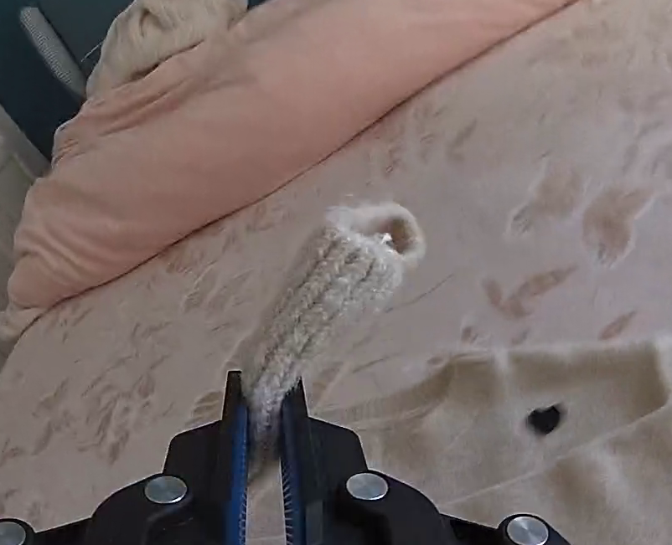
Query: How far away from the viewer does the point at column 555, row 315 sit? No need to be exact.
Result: Its depth is about 32 cm.
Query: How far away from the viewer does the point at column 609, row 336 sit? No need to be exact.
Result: Its depth is about 28 cm.
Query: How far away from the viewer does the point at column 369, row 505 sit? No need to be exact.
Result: Its depth is about 7 cm.
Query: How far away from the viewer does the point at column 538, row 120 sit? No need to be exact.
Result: Its depth is about 49 cm.
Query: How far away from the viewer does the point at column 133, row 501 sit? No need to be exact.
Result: Its depth is about 7 cm.
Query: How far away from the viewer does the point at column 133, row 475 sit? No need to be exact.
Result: Its depth is about 41 cm.
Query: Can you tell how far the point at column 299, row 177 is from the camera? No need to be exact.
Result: Close to 69 cm.
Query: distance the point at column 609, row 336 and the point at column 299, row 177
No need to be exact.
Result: Looks like 49 cm.
